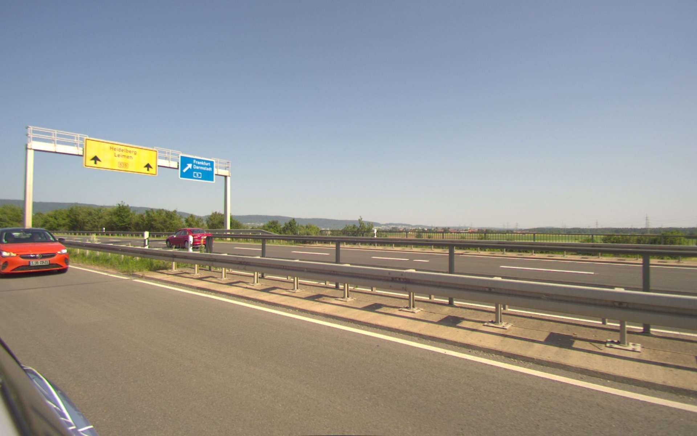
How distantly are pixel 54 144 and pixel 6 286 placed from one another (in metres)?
21.2

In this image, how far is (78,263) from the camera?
14356 millimetres

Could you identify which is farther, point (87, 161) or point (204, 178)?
point (204, 178)

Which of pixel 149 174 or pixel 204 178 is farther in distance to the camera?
pixel 204 178

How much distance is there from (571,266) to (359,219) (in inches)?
806

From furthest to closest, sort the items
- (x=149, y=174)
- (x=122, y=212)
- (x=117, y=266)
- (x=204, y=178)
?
(x=122, y=212), (x=204, y=178), (x=149, y=174), (x=117, y=266)

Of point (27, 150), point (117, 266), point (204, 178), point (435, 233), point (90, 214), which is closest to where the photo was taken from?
point (117, 266)

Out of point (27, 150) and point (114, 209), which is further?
point (114, 209)

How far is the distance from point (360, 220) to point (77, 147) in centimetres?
2253

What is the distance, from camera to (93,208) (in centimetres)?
6990

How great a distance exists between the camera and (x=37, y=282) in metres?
9.55

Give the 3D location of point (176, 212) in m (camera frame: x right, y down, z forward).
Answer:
(-24.15, -0.58, 52.41)

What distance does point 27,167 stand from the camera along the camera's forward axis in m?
24.2

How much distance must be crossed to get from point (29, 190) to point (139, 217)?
110ft

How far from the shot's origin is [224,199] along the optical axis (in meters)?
36.4

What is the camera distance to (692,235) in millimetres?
14700

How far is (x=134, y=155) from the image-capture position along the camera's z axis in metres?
29.3

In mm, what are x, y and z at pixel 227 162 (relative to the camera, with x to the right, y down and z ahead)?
(-11677, -5310, 36457)

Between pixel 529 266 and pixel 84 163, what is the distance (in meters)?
29.3

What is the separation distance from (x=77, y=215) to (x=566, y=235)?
273ft

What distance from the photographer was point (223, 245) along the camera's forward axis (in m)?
24.0

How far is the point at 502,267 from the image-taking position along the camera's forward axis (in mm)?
14037

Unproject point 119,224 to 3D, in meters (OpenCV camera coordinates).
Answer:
(-36.80, 1.21, 59.75)
